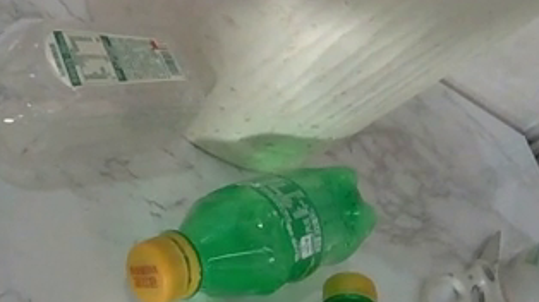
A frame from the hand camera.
Consider two statements: the white-capped bottle at column 55, row 91 is to the right of the green bottle at column 258, row 234, and the white-capped bottle at column 55, row 91 is to the left of the green bottle at column 258, row 234. Which statement fails, the second claim or the first claim? the first claim
Ranked by vertical place in the image, with rank 1 nearest the top edge, which of the green bottle at column 258, row 234 or the white-capped bottle at column 55, row 91 has the lower-numbered rank? the white-capped bottle
If this photo were mirrored horizontally, which would appear on the left, the green bottle at column 258, row 234 or the white-capped bottle at column 55, row 91? the green bottle
Trimming the image from the top edge downward, which of the green bottle at column 258, row 234 or the white-capped bottle at column 55, row 91 stays visible longer? the green bottle
